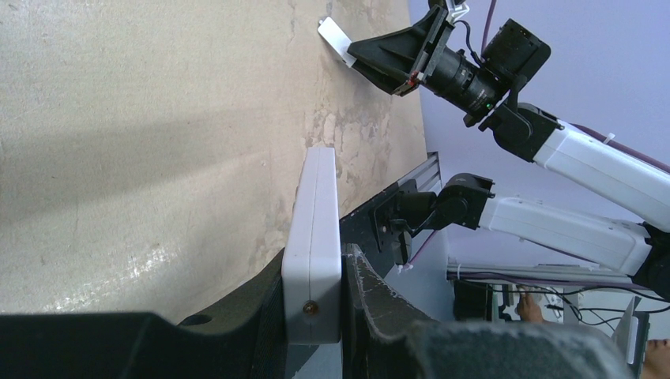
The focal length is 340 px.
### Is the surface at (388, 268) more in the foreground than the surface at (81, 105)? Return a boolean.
false

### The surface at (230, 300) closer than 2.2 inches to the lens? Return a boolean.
false

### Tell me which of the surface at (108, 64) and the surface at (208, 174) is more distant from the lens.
the surface at (208, 174)

